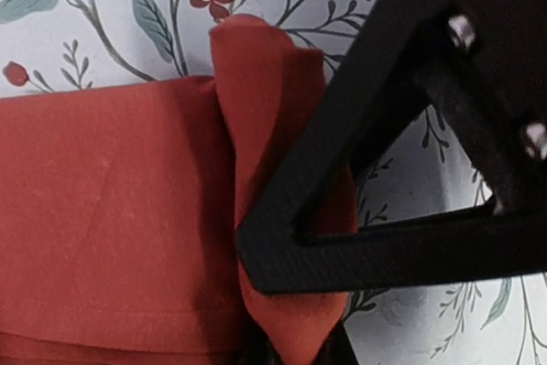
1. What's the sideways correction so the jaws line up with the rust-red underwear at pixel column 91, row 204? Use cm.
left 5.3
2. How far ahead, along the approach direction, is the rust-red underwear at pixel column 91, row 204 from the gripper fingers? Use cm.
0.7
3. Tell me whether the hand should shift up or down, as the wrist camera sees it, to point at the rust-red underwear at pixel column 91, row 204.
up
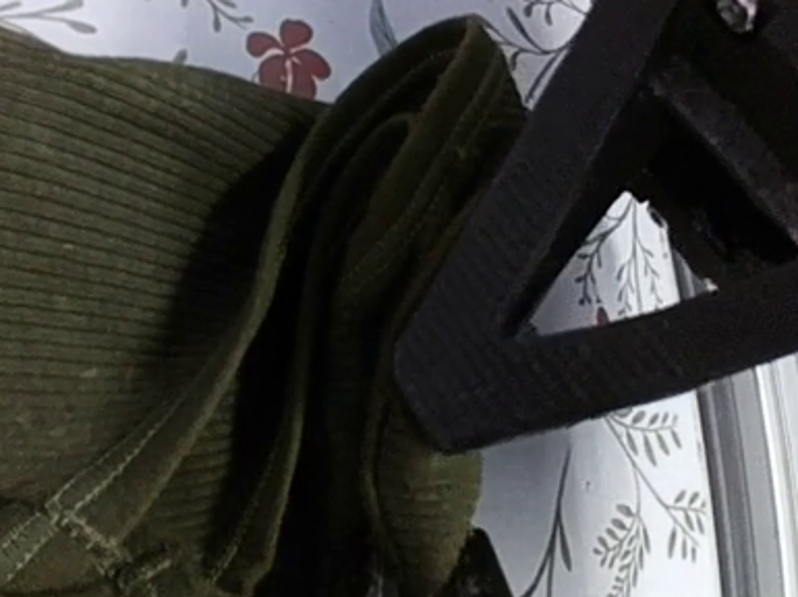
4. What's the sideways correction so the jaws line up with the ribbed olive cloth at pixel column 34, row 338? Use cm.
left 4.4
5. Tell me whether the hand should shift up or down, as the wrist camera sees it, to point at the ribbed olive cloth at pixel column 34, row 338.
up
